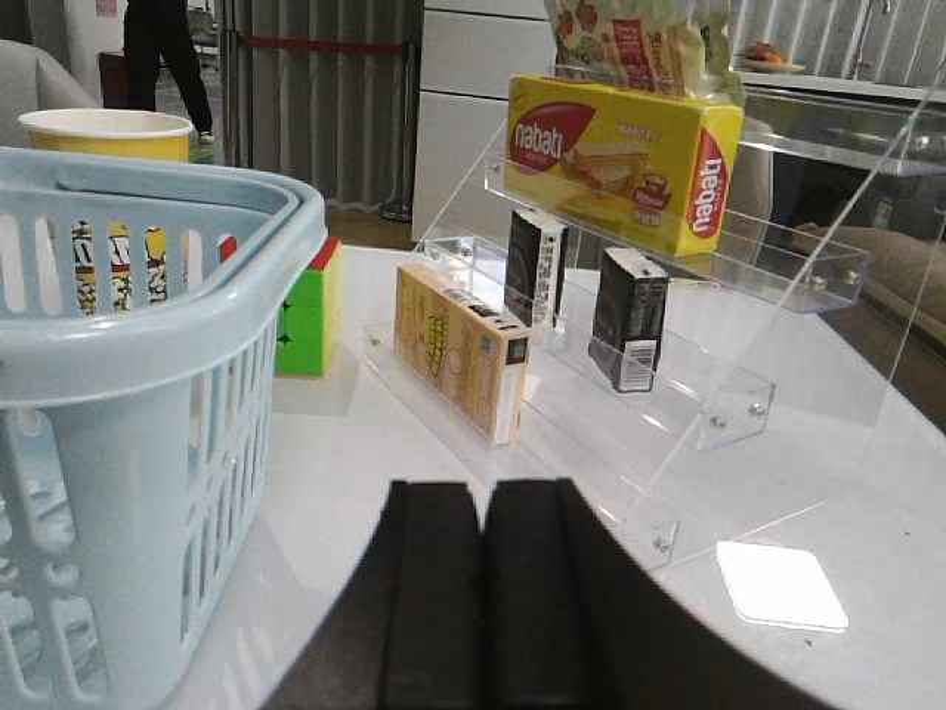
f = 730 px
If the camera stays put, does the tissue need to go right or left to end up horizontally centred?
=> Left
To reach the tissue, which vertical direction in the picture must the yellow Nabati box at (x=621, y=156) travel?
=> Down
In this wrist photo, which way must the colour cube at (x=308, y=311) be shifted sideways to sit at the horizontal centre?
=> Right
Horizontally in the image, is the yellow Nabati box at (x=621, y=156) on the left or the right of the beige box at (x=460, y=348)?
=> Right
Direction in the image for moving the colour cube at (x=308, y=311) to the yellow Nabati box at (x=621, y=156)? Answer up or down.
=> Up
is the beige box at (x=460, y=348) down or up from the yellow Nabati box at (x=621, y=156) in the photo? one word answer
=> Down
